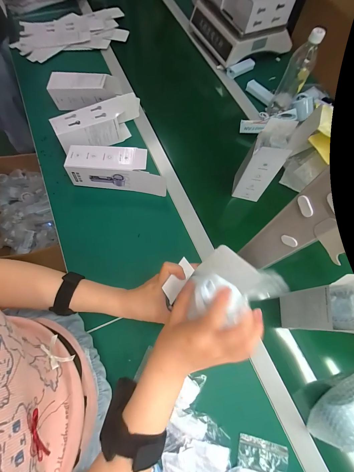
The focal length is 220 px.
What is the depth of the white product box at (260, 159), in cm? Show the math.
Edges: (288, 119), (242, 199)
True size ≈ 22.2 cm
Size in pixels = √((288 − 242)² + (199 − 119)²) = 92 px
Distance from the camera = focal length × true size ÷ size in pixels = 220 × 22.2 ÷ 92 = 53.1 cm
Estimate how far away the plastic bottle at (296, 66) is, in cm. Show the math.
Edges: (320, 26), (276, 114)
True size ≈ 28.5 cm
Size in pixels = √((320 − 276)² + (114 − 26)²) = 98 px
Distance from the camera = focal length × true size ÷ size in pixels = 220 × 28.5 ÷ 98 = 64.0 cm
